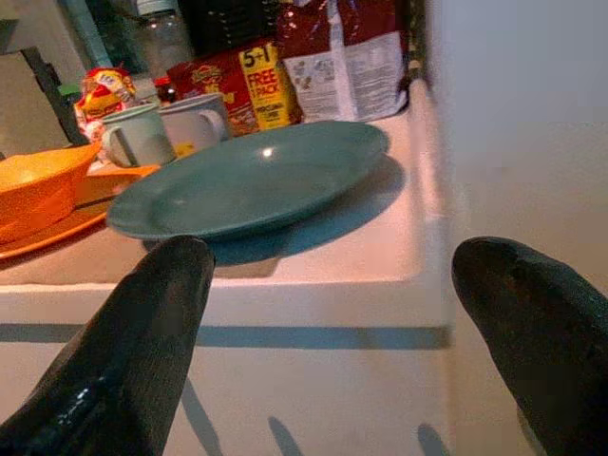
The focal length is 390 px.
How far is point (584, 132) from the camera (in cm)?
13.8
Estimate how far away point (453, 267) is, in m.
0.104
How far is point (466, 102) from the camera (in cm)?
14.2
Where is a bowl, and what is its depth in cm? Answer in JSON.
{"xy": [39, 182], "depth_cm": 34.6}
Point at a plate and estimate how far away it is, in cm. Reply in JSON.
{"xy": [252, 184], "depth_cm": 36.2}
